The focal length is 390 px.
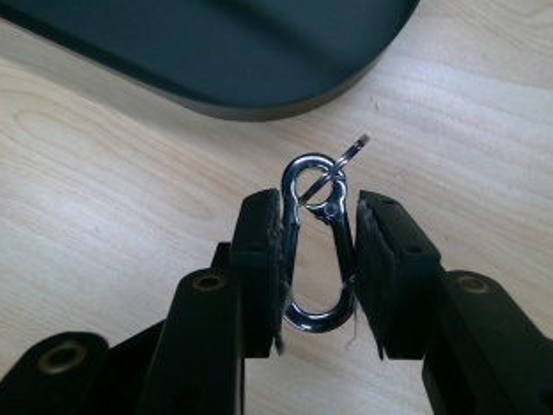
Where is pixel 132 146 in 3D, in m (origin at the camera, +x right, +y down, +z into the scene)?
(-0.068, -0.029, 0.182)

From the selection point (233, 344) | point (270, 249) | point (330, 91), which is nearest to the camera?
point (233, 344)

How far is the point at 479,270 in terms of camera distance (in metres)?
0.180

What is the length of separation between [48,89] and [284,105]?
0.115 meters

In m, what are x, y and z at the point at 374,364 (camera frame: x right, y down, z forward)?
(0.047, 0.075, 0.181)

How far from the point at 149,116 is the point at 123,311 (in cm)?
9.3

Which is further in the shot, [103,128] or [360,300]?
[103,128]

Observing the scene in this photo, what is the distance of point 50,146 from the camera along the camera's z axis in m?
0.183

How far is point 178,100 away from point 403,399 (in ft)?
0.566

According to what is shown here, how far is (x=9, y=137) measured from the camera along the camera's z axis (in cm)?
18.4

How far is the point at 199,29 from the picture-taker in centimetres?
17.8

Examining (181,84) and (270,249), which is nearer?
(270,249)

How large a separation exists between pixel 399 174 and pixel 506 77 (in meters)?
0.068

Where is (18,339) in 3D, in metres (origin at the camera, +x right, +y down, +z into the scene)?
(-0.123, 0.063, 0.186)

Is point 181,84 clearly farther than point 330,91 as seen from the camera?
Yes

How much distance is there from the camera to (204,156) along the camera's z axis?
182mm

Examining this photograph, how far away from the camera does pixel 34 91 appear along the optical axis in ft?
0.600

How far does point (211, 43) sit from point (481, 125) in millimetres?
131

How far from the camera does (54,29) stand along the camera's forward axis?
18.0cm

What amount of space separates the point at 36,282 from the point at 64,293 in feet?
0.047

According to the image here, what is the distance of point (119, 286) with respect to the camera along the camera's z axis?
0.184 m

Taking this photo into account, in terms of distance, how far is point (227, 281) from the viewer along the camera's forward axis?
0.244 ft

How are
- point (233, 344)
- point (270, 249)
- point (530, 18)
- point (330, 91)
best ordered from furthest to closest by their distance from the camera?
point (530, 18), point (330, 91), point (270, 249), point (233, 344)
